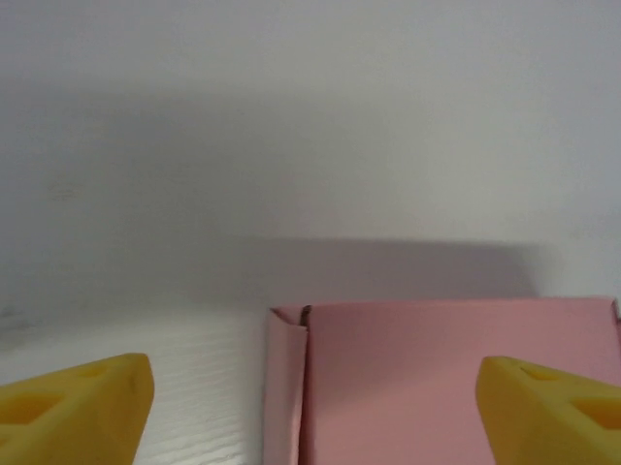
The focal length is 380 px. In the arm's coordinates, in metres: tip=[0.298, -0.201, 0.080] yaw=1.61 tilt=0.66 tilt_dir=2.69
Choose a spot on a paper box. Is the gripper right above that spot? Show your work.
Paper box: at (457, 379)
Where the gripper would land: (278, 347)
Offset right in the picture ≈ 0.060 m
Offset up in the picture ≈ -0.012 m
Picture right, in the arm's axes = (cos(yaw), sin(yaw)) = (cos(1.61), sin(1.61)) = (-0.039, 0.999)
Picture up, in the arm's axes = (-sin(yaw), cos(yaw)) = (-0.999, -0.039)
Move = offset right * picture right + offset up * picture up = 0.060 * (-0.039, 0.999) + (-0.012) * (-0.999, -0.039) = (0.010, 0.060) m
Goal = tip + move = (0.298, -0.201) + (0.010, 0.060) = (0.308, -0.141) m
Distance to move = sqrt(0.010^2 + 0.060^2) = 0.061 m
Lined up (within 0.02 m)? 0.061 >= 0.02, so no
